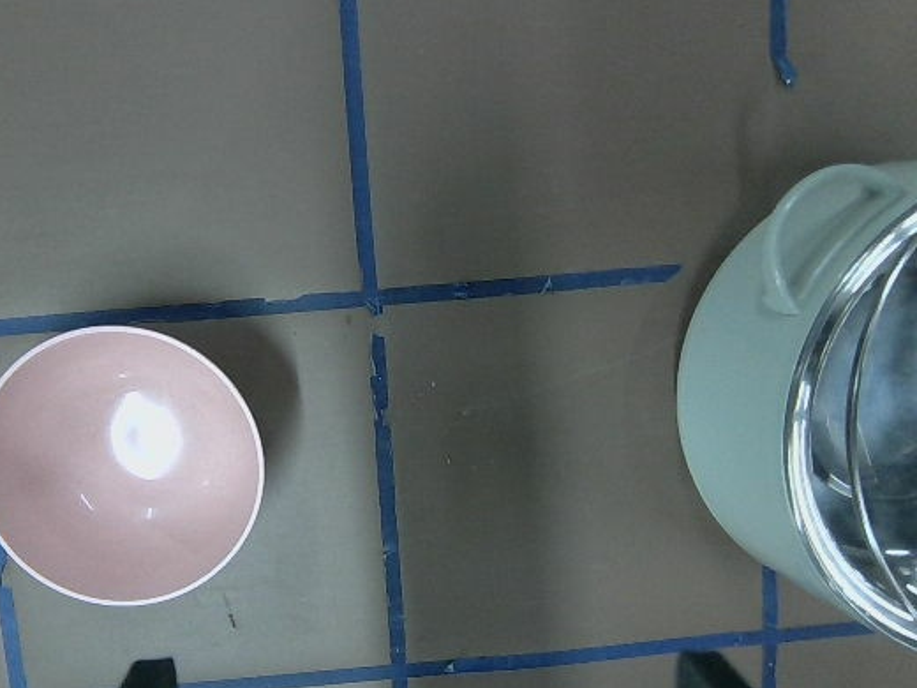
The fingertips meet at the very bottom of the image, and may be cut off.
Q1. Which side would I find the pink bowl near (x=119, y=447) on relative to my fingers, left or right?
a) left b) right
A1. a) left

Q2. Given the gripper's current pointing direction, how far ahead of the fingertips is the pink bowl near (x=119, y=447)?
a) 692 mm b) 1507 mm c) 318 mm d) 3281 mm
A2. c) 318 mm

